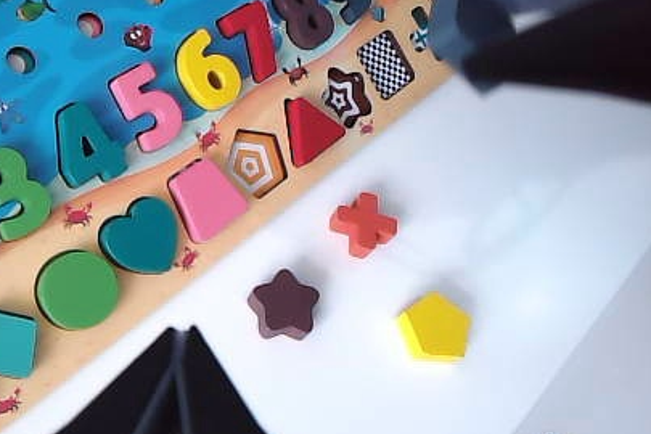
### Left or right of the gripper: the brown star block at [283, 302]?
right

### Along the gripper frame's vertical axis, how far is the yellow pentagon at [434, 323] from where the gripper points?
down: 12.9 centimeters

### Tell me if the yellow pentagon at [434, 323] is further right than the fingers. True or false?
true

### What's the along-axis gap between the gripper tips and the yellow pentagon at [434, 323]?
19.9 centimeters

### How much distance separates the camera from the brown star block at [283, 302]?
34.9 centimeters

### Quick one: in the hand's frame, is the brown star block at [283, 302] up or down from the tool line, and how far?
down: 10.9 centimeters

